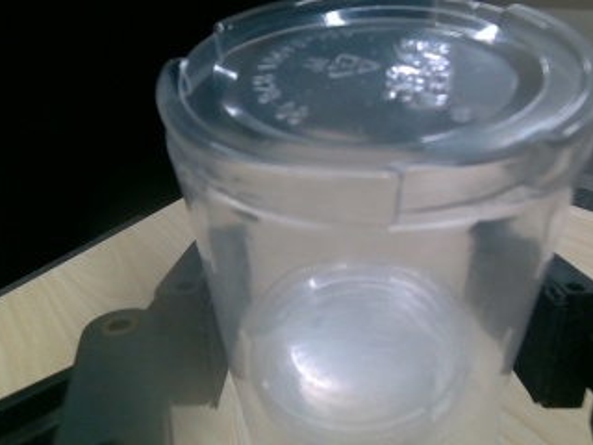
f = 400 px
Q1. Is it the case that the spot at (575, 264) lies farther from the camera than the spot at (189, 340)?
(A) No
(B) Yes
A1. (B) Yes

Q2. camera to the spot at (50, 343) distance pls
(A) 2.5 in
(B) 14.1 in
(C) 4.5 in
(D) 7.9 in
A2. (B) 14.1 in

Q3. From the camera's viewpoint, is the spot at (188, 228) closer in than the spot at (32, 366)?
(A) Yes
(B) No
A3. (B) No

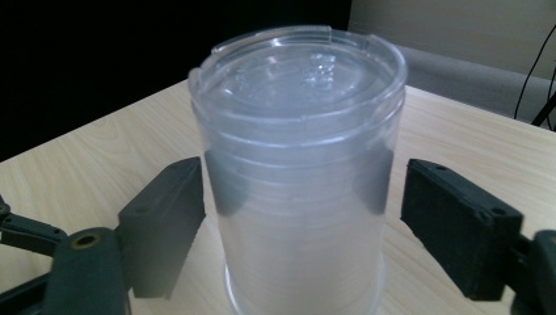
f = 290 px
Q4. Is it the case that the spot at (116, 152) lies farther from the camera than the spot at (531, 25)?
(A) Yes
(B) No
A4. (B) No

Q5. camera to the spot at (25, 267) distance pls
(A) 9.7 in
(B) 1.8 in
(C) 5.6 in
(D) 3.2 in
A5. (A) 9.7 in

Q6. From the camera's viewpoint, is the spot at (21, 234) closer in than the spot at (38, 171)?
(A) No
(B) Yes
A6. (B) Yes

